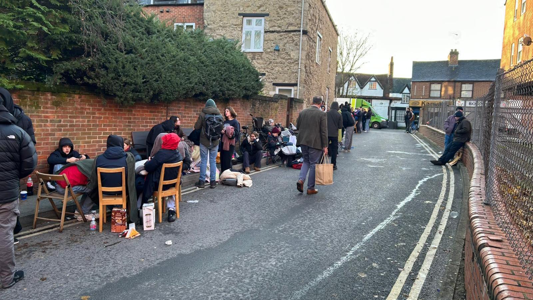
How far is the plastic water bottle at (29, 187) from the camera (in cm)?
692.2
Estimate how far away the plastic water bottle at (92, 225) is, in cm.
552.0
